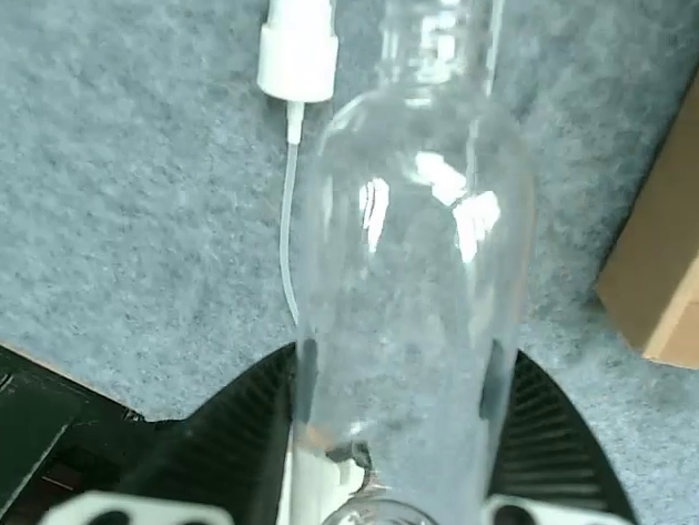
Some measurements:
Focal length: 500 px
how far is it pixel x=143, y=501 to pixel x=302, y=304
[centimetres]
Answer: Just about 13.4 cm.
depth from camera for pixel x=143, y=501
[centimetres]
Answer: Around 7.3 cm.
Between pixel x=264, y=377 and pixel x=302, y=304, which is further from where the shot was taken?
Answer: pixel x=302, y=304
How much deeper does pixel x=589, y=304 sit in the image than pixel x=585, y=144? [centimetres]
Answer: 3.0 cm farther.
